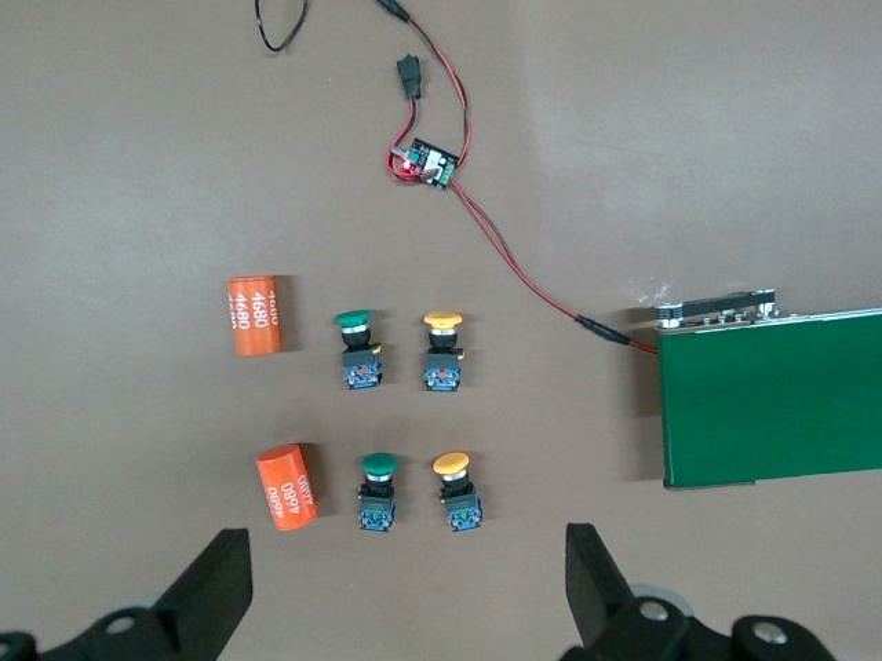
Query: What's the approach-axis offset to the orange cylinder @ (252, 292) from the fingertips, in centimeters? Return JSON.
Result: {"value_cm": 37.4}
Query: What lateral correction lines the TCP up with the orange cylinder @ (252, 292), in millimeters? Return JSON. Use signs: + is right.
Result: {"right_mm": -182}
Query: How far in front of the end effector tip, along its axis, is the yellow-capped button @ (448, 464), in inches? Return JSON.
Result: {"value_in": 15.4}
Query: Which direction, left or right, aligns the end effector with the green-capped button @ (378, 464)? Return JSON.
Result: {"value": "left"}
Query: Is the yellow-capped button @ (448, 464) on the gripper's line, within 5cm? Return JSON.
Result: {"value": false}
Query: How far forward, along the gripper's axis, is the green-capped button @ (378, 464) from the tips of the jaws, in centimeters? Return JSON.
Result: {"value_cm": 39.7}
